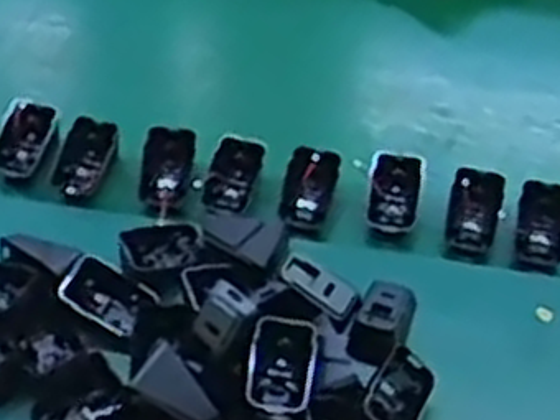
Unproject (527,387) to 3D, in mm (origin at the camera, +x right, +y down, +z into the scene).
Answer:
(193, 138, 873)

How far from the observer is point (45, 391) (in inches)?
33.50

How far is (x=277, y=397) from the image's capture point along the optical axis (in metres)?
0.827

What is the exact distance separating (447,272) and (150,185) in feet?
0.871

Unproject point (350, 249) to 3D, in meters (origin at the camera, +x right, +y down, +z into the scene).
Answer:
(0.059, 0.033, 0.945)

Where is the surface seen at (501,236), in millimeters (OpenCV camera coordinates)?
(185, 22, 929)

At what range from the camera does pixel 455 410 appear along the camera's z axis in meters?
0.857

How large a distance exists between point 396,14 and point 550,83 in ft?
0.607

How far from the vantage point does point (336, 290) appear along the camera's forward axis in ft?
2.947

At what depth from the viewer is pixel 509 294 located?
0.919m

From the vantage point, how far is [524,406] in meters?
0.864

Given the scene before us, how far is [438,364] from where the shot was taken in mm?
885

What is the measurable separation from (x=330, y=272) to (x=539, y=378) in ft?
0.605

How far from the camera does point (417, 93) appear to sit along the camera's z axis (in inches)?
41.29

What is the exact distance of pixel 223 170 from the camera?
992 mm
